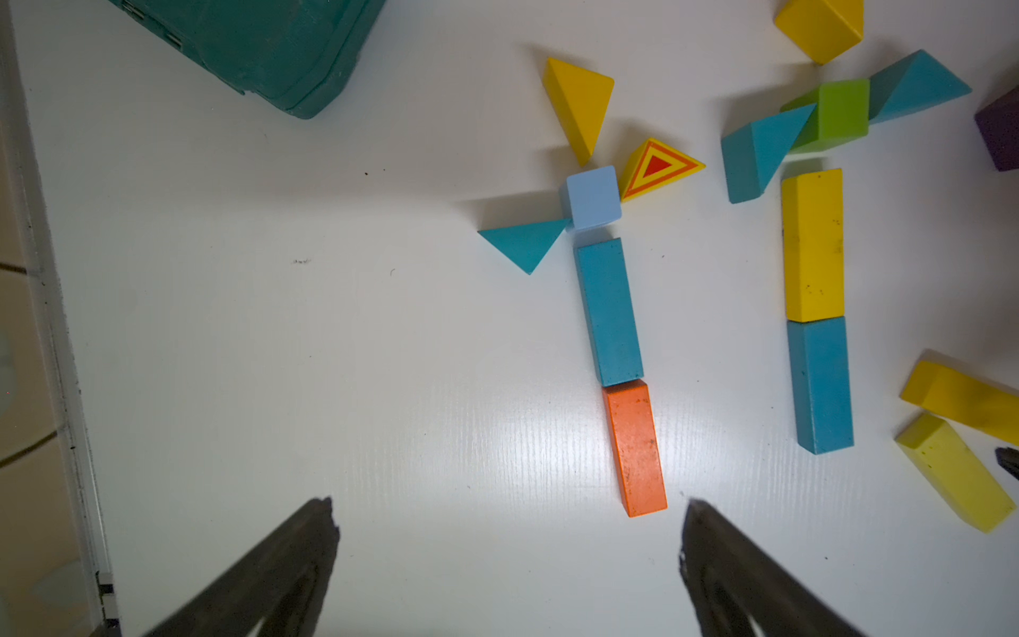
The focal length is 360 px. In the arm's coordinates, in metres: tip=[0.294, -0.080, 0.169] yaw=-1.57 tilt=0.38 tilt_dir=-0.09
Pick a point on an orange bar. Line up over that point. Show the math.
Orange bar: at (633, 447)
Where the gripper would land: (501, 371)
Offset right in the image ≈ 0.092 m
Offset up in the image ≈ -0.049 m
Image right, in the arm's axes = (cos(yaw), sin(yaw)) = (cos(-1.57), sin(-1.57)) = (0.001, -1.000)
Image up, in the arm's axes = (-sin(yaw), cos(yaw)) = (1.000, 0.001)
Move = offset right × image right + offset up × image up = 0.092 × (0.001, -1.000) + (-0.049) × (1.000, 0.001) = (-0.049, -0.092) m
Target = tip + move = (0.294, -0.080) + (-0.049, -0.092) = (0.245, -0.172) m
Length of the move = √((-0.049)² + (-0.092)²) = 0.104 m
Lined up before the move (within 0.02 m)? 0.104 ≥ 0.02, so no
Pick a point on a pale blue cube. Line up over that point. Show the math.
Pale blue cube: at (592, 195)
Where the gripper would land: (501, 371)
Offset right in the image ≈ 0.055 m
Offset up in the image ≈ 0.107 m
Image right, in the arm's axes = (cos(yaw), sin(yaw)) = (cos(-1.57), sin(-1.57)) = (0.001, -1.000)
Image up, in the arm's axes = (-sin(yaw), cos(yaw)) = (1.000, 0.001)
Move = offset right × image right + offset up × image up = 0.055 × (0.001, -1.000) + 0.107 × (1.000, 0.001) = (0.107, -0.055) m
Target = tip + move = (0.294, -0.080) + (0.107, -0.055) = (0.401, -0.135) m
Length of the move = √(0.107² + (-0.055)²) = 0.120 m
Lined up before the move (within 0.02 m)? 0.120 ≥ 0.02, so no
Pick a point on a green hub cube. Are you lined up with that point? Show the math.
Green hub cube: at (838, 114)
Where the gripper would land: (501, 371)
Offset right in the image ≈ 0.198 m
Offset up in the image ≈ 0.150 m
Image right, in the arm's axes = (cos(yaw), sin(yaw)) = (cos(-1.57), sin(-1.57)) = (0.001, -1.000)
Image up, in the arm's axes = (-sin(yaw), cos(yaw)) = (1.000, 0.001)
Move = offset right × image right + offset up × image up = 0.198 × (0.001, -1.000) + 0.150 × (1.000, 0.001) = (0.150, -0.198) m
Target = tip + move = (0.294, -0.080) + (0.150, -0.198) = (0.444, -0.278) m
Length of the move = √(0.150² + (-0.198)²) = 0.248 m
Lined up (within 0.02 m)? 0.248 ≥ 0.02, so no
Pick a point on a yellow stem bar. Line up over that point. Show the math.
Yellow stem bar: at (812, 244)
Where the gripper would land: (501, 371)
Offset right in the image ≈ 0.205 m
Offset up in the image ≈ 0.082 m
Image right, in the arm's axes = (cos(yaw), sin(yaw)) = (cos(-1.57), sin(-1.57)) = (0.001, -1.000)
Image up, in the arm's axes = (-sin(yaw), cos(yaw)) = (1.000, 0.001)
Move = offset right × image right + offset up × image up = 0.205 × (0.001, -1.000) + 0.082 × (1.000, 0.001) = (0.082, -0.205) m
Target = tip + move = (0.294, -0.080) + (0.082, -0.205) = (0.376, -0.285) m
Length of the move = √(0.082² + (-0.205)²) = 0.221 m
Lined up before the move (within 0.02 m)? 0.221 ≥ 0.02, so no
